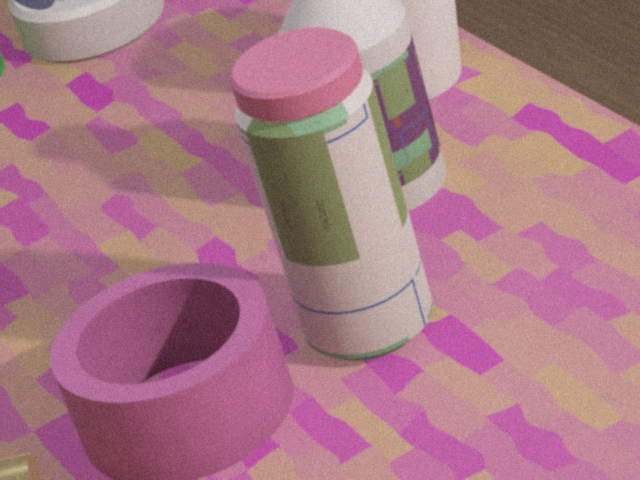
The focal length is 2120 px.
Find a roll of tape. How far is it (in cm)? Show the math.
Location: (187, 405)
Opposite edges: (68, 410), (278, 340)
Size in the image = sqrt((278 - 68)^2 + (410 - 340)^2) = 221 px
Physical size: about 9.7 cm
Depth = focal length * physical size / size in the image = 2120 * 9.7 / 221 = 93.0 cm
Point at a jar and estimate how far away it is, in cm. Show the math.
Location: (331, 192)
Opposite edges: (283, 32), (382, 355)
Size in the image = sqrt((382 - 283)^2 + (355 - 32)^2) = 338 px
Physical size: about 15.3 cm
Depth = focal length * physical size / size in the image = 2120 * 15.3 / 338 = 96.0 cm
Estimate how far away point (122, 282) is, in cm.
98.2
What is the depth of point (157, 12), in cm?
130.0
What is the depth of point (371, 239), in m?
0.929
